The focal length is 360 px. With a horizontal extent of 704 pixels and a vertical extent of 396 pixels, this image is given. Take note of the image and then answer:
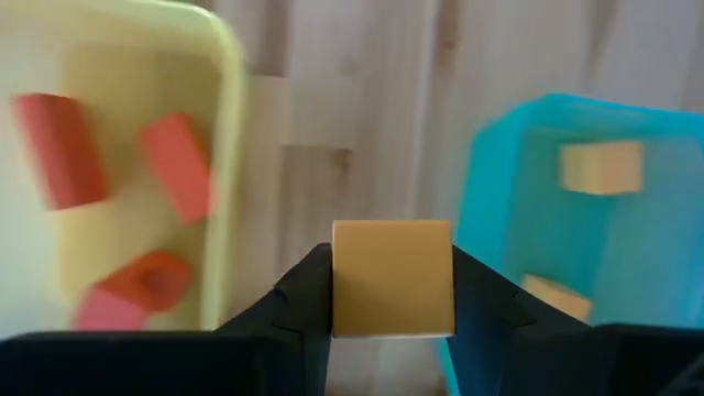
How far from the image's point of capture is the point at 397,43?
0.719 feet

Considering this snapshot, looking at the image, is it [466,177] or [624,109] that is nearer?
[624,109]

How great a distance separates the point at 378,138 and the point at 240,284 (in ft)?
0.43

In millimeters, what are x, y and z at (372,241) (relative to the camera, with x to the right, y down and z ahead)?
(5, 10, 90)

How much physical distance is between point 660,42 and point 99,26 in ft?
1.15

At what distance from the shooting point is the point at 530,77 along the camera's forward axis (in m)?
0.23

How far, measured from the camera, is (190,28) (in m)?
0.17

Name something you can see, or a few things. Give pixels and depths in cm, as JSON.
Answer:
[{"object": "orange block", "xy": [393, 278], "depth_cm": 8.8}]

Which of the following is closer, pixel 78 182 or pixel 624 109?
pixel 624 109

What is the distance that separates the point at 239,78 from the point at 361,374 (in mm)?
209

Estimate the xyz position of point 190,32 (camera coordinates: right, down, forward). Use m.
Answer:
(-0.084, -0.087, 0.182)

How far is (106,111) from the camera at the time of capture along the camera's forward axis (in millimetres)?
210

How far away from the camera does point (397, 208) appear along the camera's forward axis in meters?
0.24

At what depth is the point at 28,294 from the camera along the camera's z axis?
22.3 cm

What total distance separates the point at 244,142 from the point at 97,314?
11.8 cm

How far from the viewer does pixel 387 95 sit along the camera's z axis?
0.22 metres

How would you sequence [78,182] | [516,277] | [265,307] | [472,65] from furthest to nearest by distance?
[516,277] → [472,65] → [78,182] → [265,307]

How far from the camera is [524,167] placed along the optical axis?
0.784ft
